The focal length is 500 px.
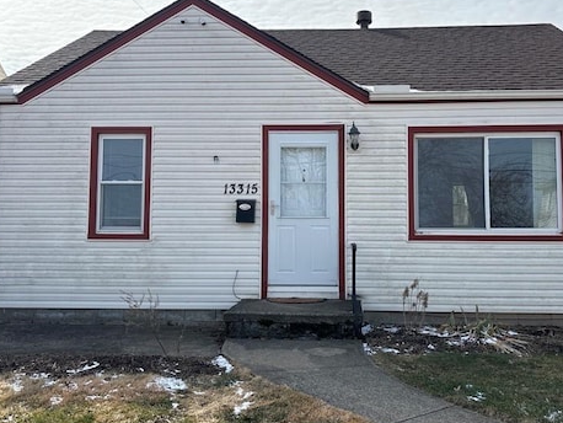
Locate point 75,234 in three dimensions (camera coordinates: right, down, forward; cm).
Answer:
(-297, 32, 746)

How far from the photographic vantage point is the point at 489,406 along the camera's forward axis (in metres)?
3.90

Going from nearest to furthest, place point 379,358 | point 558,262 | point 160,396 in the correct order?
1. point 160,396
2. point 379,358
3. point 558,262

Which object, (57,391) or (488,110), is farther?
(488,110)

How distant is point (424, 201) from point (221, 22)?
399 centimetres

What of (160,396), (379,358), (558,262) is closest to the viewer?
(160,396)

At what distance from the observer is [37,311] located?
24.6ft

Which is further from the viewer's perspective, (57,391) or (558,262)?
(558,262)

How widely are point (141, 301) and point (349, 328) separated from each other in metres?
3.09

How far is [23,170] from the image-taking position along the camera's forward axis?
758 cm

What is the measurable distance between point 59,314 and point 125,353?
92.1 inches

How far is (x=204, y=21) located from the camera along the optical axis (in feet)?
24.3

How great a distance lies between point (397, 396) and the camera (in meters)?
4.15

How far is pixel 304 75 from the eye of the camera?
723 cm

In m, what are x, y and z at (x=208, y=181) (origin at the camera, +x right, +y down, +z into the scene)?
(-1.05, -0.44, 7.30)

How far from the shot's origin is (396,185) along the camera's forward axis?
700cm

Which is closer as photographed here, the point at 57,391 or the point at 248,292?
the point at 57,391

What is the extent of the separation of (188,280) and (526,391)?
4.65m

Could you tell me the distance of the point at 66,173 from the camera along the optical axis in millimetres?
7499

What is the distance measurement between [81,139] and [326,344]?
465cm

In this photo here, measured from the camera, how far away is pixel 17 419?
12.4 ft

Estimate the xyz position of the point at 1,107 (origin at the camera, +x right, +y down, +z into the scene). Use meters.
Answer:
(-4.13, -1.55, 7.66)

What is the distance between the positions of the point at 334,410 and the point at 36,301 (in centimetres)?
538
